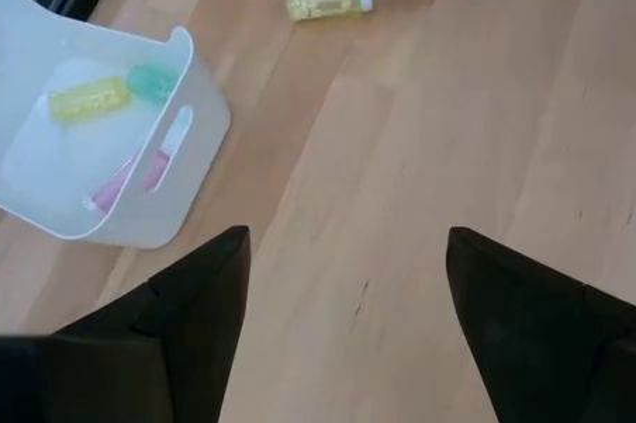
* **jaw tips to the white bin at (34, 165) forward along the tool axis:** 9.5 inches.
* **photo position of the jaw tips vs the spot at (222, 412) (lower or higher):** Higher.
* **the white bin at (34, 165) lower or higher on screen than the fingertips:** Higher.
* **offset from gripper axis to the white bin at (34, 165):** 8.9 inches left, then 2.3 inches down.
